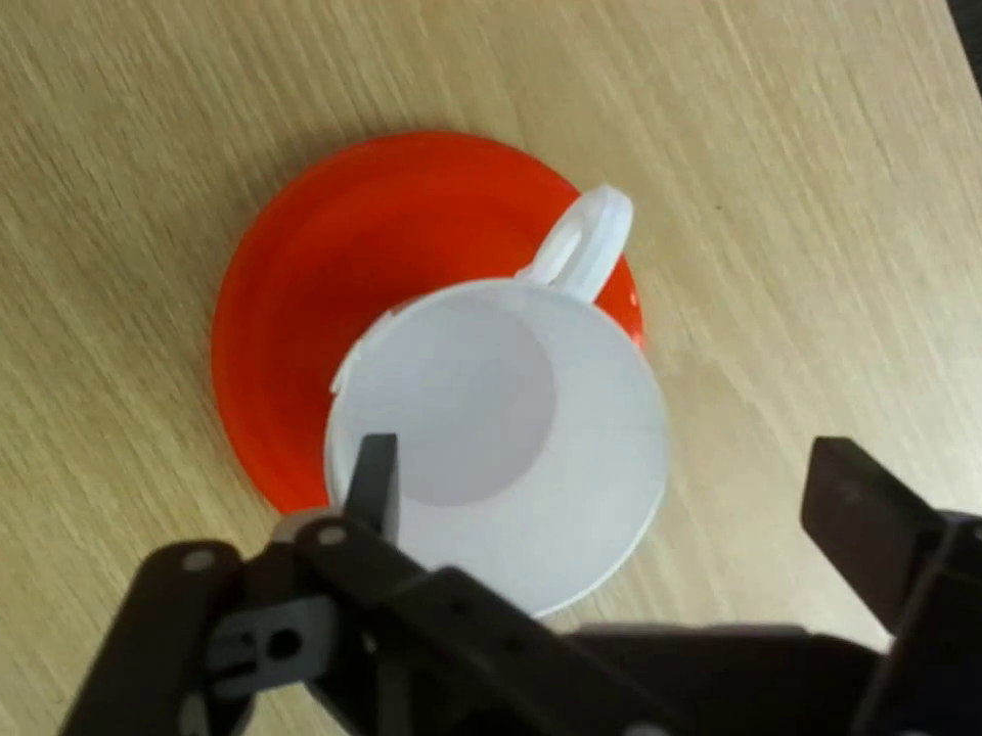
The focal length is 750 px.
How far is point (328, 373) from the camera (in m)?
0.221
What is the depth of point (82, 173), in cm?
20.8
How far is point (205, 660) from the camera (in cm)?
9.2
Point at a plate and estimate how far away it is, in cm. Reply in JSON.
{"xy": [385, 221], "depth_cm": 21.9}
